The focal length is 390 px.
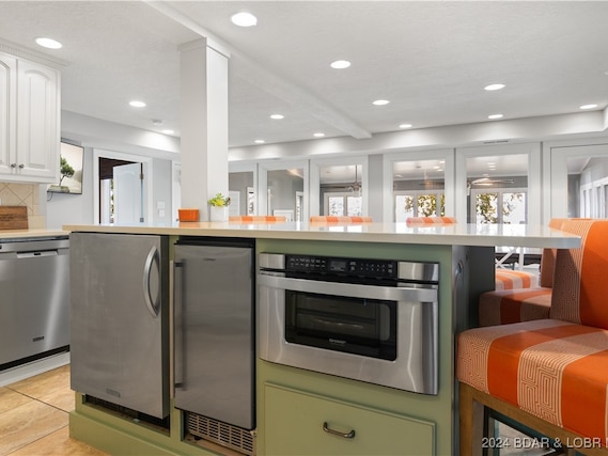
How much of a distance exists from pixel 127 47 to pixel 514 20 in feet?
8.56

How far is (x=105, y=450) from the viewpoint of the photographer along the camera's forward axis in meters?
1.71

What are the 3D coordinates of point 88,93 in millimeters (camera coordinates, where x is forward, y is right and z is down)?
(3835, -2158, -1345)

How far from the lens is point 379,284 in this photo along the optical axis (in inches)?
44.9

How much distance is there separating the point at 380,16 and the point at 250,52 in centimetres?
101

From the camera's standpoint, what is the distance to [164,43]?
108 inches

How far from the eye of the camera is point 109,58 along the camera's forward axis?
9.73 ft

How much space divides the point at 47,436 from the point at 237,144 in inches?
221

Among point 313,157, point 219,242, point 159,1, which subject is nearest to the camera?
point 219,242

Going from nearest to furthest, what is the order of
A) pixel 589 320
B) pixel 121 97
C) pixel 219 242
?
pixel 589 320 → pixel 219 242 → pixel 121 97

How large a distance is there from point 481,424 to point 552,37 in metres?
2.78

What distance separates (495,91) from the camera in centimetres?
396

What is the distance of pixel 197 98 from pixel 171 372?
5.95 feet

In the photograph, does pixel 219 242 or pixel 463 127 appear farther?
pixel 463 127

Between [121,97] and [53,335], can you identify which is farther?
[121,97]

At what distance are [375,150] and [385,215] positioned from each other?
1.09 metres

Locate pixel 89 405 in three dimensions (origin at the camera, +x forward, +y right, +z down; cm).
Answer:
(180, -101, 83)

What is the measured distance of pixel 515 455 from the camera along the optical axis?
1605 mm

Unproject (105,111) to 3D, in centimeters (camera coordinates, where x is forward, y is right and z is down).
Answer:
(452, -234, -137)

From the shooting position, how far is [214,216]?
8.57ft

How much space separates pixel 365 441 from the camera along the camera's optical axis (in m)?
1.16

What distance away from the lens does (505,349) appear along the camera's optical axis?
0.99 metres

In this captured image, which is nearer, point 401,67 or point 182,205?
point 182,205
